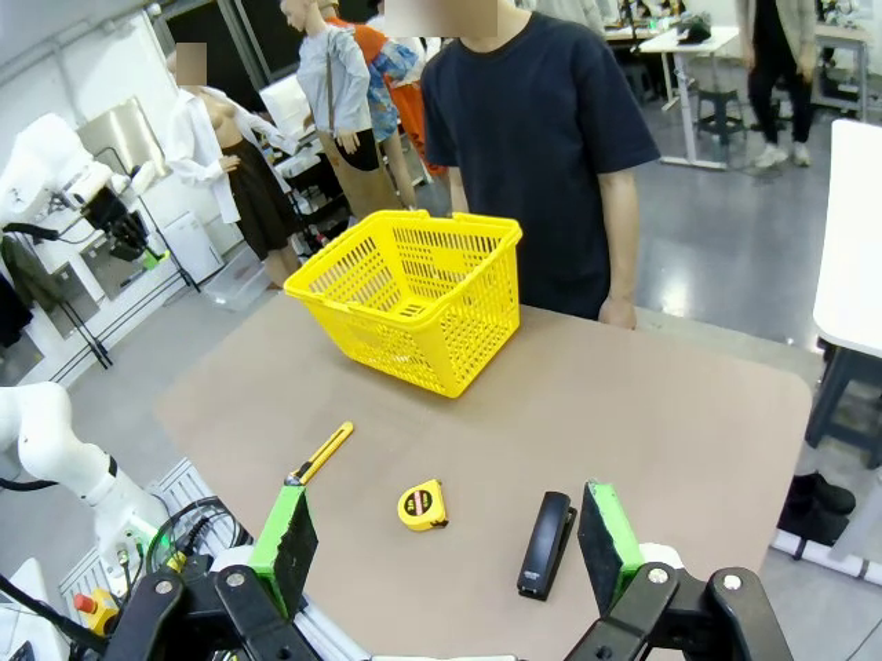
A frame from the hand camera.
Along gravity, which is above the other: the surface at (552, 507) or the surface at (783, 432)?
the surface at (552, 507)
